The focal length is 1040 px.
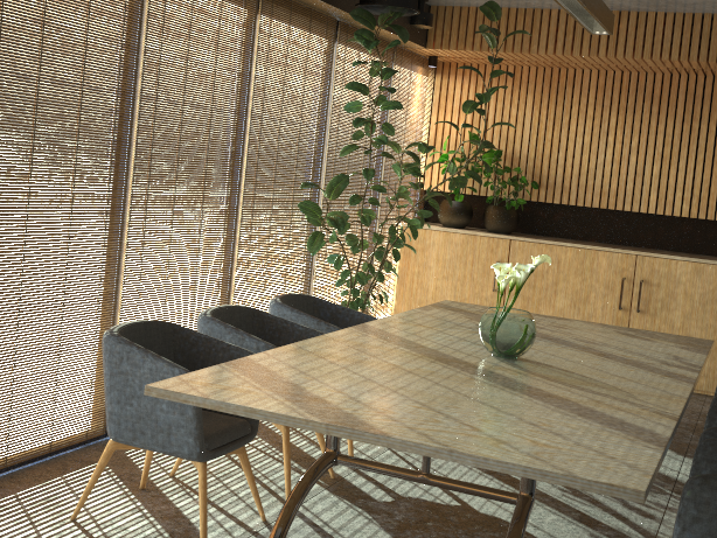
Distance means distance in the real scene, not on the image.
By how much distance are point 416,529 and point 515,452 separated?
6.70ft

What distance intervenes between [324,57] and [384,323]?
3.52m

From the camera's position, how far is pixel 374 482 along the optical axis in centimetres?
614

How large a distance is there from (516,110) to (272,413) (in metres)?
8.02

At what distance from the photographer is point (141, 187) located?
20.9 ft

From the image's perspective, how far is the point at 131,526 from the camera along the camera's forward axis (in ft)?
16.4

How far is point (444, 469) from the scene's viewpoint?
21.6 feet

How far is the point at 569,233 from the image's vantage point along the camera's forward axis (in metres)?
11.2

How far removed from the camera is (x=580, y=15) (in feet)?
21.0

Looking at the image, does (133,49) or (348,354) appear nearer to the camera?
(348,354)

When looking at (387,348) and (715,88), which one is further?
(715,88)

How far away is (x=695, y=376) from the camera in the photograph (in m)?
5.44

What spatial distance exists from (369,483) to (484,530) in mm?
828

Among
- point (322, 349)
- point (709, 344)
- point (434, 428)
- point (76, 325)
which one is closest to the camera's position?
point (434, 428)

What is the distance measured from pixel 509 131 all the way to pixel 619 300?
2199 millimetres

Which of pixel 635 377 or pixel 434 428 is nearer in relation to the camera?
pixel 434 428

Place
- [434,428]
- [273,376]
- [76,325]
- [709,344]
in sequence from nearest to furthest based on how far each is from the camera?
1. [434,428]
2. [273,376]
3. [76,325]
4. [709,344]

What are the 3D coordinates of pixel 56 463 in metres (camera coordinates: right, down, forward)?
(-1.70, 1.09, 5.80)

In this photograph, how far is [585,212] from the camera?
1115 cm

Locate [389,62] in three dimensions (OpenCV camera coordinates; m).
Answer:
(0.30, -2.03, 10.10)

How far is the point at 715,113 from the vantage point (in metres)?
10.4

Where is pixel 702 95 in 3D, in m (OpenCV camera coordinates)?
(3.43, -1.75, 10.49)

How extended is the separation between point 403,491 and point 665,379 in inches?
65.1
